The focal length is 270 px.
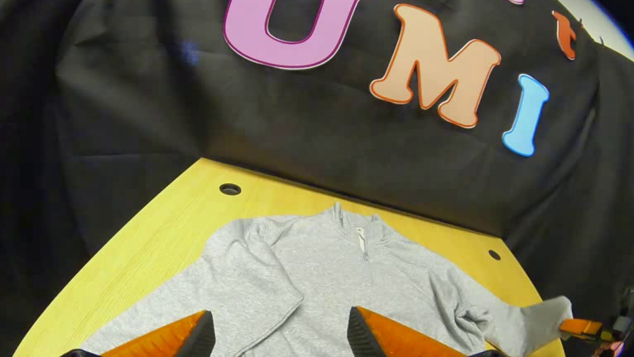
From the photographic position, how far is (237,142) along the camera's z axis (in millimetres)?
657

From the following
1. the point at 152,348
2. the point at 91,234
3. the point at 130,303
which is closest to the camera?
the point at 152,348

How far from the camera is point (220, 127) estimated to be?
63.4cm

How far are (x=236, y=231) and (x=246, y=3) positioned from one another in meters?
0.561

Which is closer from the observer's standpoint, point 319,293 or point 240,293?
point 240,293

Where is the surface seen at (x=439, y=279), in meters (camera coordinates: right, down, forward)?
(0.274, 0.237, 0.492)

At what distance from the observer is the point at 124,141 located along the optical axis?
1.798 ft

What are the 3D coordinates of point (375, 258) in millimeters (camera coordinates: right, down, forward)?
(124, 184, 515)

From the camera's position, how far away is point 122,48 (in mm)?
440

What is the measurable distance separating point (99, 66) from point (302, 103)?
1.727 ft

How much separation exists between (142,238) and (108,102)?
422mm

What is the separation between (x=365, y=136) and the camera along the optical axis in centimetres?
64.0

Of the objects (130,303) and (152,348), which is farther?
(130,303)

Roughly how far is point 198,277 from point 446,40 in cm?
74.8

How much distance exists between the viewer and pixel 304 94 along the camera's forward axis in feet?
1.933

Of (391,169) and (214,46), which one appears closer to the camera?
(214,46)

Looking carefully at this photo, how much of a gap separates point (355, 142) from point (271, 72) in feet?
0.909

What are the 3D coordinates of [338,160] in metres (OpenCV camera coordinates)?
(0.055, -0.053, 0.676)

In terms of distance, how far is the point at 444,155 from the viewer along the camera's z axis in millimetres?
653

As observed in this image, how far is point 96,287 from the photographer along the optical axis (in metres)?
0.243

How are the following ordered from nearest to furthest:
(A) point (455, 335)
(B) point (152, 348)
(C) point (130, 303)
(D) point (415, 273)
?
(B) point (152, 348) → (C) point (130, 303) → (A) point (455, 335) → (D) point (415, 273)

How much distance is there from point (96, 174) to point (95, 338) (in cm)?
54.3

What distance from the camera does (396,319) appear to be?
37.2cm
